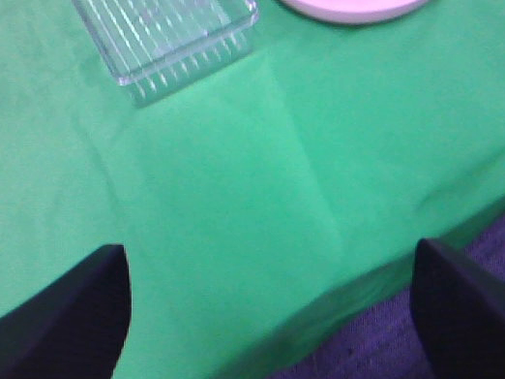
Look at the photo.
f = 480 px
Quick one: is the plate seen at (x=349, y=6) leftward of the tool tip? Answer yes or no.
no
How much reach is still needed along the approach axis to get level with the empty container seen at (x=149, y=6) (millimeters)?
397 mm
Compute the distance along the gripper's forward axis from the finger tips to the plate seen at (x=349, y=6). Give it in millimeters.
379 mm
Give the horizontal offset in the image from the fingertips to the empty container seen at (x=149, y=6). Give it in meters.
0.113 m left
